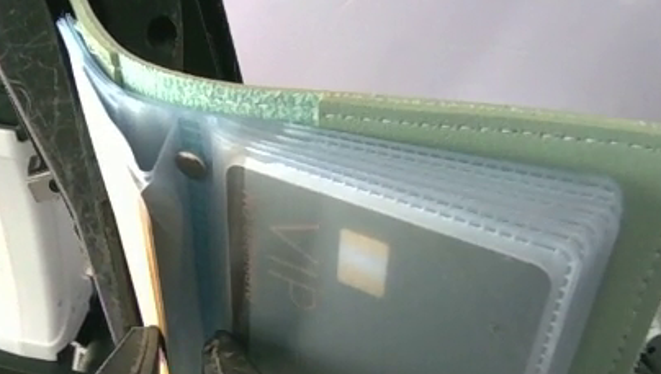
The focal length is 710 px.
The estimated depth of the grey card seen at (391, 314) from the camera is 4.8 inches.
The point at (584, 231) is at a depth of 4.1 inches.
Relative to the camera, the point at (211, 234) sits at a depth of 5.2 inches.
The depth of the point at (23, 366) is 15.9 inches.
